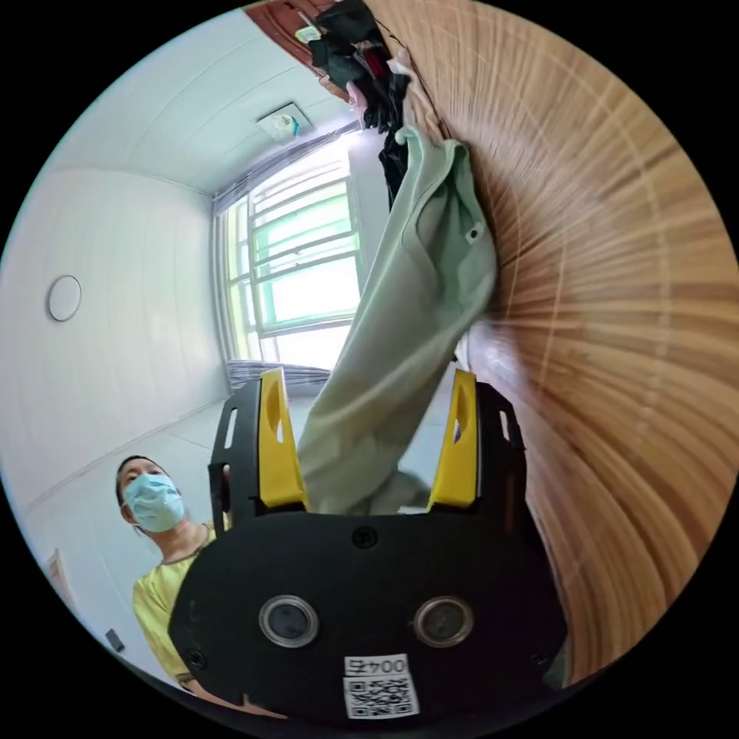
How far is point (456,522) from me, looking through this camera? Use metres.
0.047
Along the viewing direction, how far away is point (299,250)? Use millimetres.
2265
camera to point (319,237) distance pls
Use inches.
85.2
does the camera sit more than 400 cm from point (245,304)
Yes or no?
No.
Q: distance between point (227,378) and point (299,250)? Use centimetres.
210.2
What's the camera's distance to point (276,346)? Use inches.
105.8
